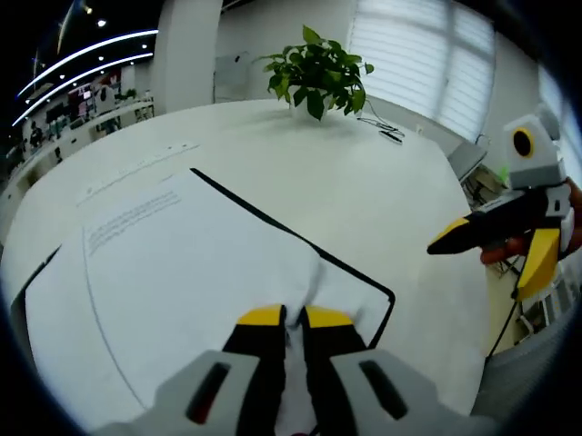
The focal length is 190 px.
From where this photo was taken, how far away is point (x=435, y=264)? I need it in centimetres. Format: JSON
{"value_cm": 18.0}
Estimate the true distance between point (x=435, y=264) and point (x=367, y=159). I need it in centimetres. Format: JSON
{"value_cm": 29.1}
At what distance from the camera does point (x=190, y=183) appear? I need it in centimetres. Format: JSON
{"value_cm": 22.4}
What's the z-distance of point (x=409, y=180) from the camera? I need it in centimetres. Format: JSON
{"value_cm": 35.8}
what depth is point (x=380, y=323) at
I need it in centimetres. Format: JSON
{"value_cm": 11.4}
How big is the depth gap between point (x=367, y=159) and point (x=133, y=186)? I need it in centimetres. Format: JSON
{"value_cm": 18.2}
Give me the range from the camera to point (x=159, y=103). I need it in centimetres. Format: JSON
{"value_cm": 178.8}
